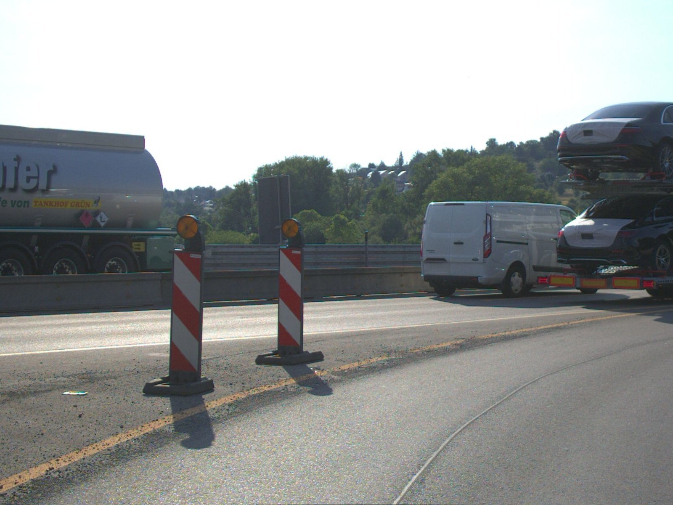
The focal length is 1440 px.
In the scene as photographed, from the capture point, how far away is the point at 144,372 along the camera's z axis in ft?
46.4

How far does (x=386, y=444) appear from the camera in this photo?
9731 mm

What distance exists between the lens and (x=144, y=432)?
10010 mm

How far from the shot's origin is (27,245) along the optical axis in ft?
93.4

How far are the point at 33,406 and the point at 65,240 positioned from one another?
18.7m

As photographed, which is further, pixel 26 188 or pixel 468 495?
pixel 26 188

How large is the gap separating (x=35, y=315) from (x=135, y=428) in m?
13.2

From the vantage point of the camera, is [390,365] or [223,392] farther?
[390,365]

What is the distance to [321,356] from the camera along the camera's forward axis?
1514cm

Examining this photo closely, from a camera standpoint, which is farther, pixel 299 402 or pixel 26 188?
pixel 26 188

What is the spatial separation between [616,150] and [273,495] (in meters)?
19.0

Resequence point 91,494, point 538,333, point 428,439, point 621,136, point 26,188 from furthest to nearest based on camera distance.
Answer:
1. point 26,188
2. point 621,136
3. point 538,333
4. point 428,439
5. point 91,494

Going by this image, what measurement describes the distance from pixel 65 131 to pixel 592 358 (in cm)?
1647

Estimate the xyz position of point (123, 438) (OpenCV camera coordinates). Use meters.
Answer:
(-1.45, 1.26, 9.83)

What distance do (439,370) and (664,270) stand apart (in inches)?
510

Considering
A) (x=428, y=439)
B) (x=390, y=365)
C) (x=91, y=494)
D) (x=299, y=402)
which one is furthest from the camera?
(x=390, y=365)

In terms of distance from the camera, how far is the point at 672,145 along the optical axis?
2675 cm

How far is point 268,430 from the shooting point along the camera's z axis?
10.3 metres

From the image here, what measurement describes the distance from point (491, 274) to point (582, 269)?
6.28 feet

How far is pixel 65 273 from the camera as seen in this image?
2907 cm

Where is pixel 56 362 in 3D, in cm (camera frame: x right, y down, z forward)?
(-292, 114, 1509)

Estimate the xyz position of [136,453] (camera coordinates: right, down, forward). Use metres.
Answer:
(-1.28, 1.28, 9.24)

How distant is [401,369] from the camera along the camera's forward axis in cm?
1469
